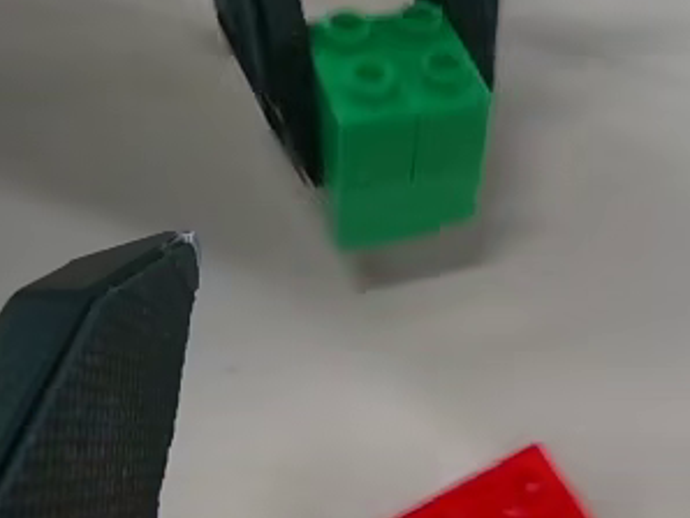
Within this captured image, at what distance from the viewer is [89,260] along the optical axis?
9.3 cm

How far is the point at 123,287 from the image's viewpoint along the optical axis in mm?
82

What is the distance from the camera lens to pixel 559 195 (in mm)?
216

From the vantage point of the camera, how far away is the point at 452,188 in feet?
0.619

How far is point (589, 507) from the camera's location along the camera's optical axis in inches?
6.44

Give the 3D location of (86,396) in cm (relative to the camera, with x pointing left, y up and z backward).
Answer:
(2.0, -1.0, -7.4)

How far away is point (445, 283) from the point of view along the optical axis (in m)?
0.200

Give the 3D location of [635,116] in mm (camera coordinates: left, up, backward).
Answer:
(-77, 38, -234)

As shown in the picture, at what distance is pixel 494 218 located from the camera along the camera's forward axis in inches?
8.35

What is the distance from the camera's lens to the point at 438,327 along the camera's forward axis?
0.634 feet

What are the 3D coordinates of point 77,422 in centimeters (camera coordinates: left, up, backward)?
(2.0, -1.2, -7.3)

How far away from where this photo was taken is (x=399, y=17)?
0.183 meters
